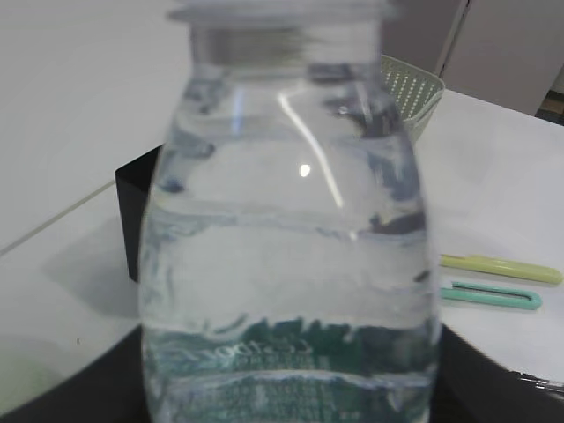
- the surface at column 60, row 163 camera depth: 438 millimetres
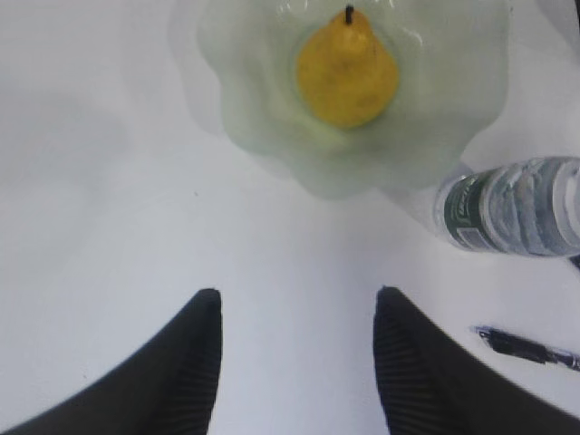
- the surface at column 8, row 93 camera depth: 347 millimetres
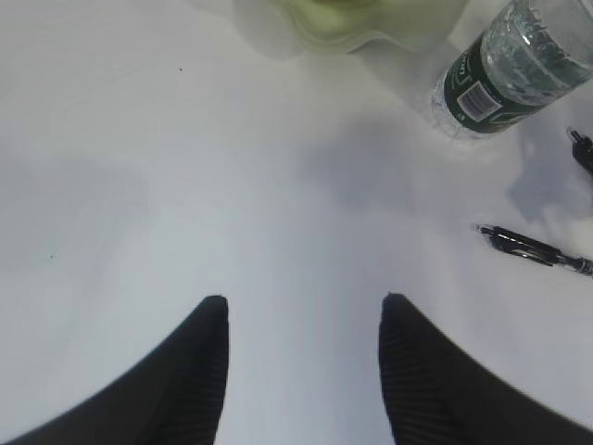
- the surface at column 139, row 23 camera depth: 340 millimetres
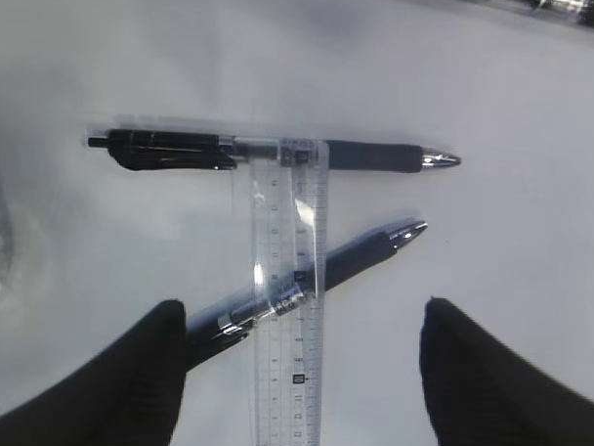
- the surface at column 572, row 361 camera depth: 222 millimetres
